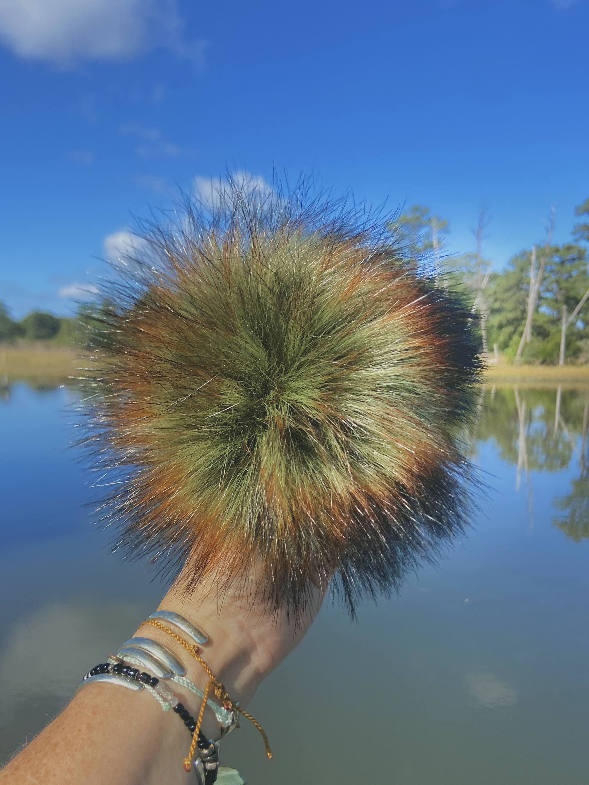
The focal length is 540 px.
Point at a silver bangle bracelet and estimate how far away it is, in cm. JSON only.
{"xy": [110, 681], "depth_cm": 21.4}
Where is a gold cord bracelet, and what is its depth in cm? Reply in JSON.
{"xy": [206, 692], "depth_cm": 23.0}
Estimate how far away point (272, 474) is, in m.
0.27
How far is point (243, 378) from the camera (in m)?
0.30
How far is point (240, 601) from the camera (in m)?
0.28
